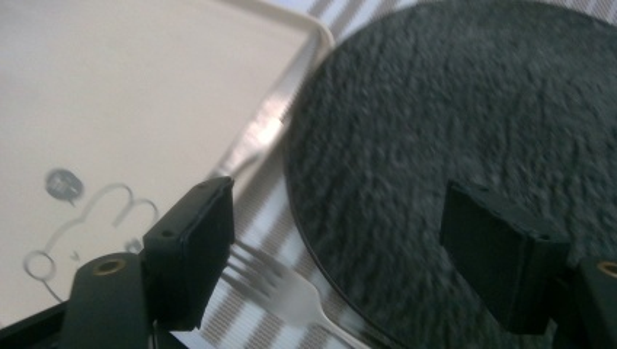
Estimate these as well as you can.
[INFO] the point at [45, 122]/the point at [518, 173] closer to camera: the point at [518, 173]
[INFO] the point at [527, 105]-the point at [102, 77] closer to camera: the point at [527, 105]
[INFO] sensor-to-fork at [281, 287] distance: 16.5 centimetres
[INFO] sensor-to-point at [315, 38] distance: 21.6 centimetres
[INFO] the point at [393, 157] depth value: 17.4 centimetres
